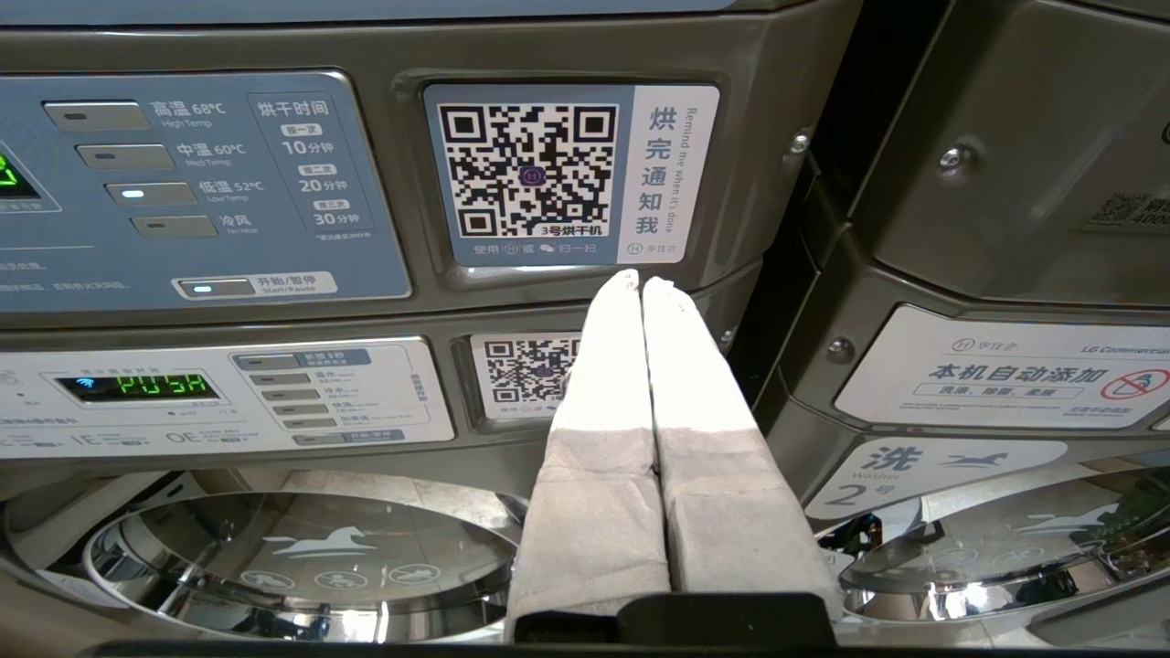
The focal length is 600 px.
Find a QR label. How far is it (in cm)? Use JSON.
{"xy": [530, 152], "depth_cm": 22.5}
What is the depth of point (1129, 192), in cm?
25.3
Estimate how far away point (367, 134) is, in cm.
20.7
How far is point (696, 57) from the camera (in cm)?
21.0
